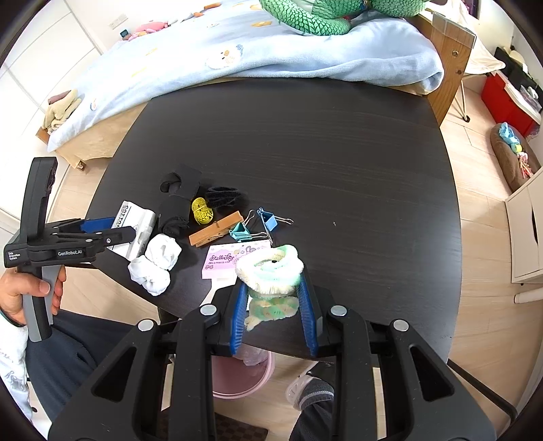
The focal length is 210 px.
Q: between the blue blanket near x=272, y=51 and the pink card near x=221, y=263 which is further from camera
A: the blue blanket
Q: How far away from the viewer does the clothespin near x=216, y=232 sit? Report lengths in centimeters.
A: about 20.7 centimetres
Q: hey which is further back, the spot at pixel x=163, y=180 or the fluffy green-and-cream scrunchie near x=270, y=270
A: the spot at pixel x=163, y=180
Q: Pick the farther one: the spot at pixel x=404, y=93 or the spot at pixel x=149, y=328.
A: the spot at pixel x=404, y=93
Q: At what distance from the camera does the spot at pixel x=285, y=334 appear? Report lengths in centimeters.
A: about 16.8 centimetres
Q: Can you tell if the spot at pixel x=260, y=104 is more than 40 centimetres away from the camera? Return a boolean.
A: false
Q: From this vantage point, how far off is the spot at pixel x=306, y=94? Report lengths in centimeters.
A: about 27.9 centimetres
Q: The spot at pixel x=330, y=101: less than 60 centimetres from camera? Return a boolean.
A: true
